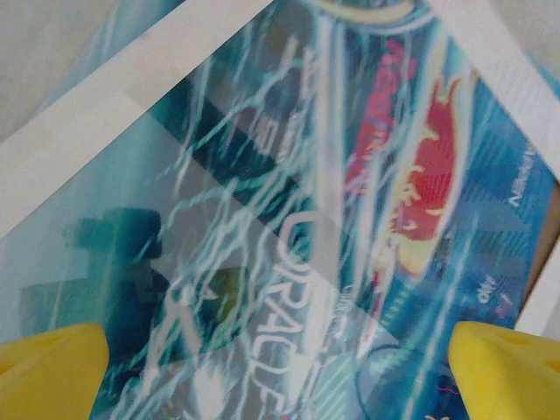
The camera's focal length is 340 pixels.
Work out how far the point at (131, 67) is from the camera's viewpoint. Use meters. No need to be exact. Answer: approximately 0.15 m
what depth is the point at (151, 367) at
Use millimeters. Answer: approximately 146 mm
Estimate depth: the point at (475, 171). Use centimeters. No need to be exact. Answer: approximately 23 cm
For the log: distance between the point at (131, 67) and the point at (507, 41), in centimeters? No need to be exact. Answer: approximately 26 cm
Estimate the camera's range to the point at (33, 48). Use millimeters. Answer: approximately 138 mm
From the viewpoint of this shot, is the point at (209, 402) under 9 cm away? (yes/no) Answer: no
